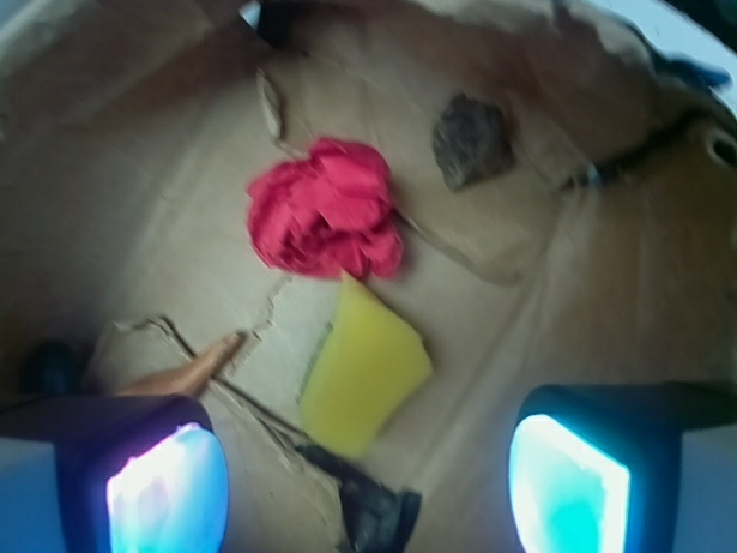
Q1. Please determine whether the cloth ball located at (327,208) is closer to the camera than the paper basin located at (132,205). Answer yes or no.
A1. yes

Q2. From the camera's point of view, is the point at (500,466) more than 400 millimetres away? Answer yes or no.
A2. no

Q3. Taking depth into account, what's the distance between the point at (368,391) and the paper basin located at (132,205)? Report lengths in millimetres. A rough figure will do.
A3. 141

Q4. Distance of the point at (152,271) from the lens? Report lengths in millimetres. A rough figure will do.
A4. 183

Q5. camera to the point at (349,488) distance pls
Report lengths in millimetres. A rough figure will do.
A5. 166

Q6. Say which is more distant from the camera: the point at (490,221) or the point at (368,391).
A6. point at (490,221)

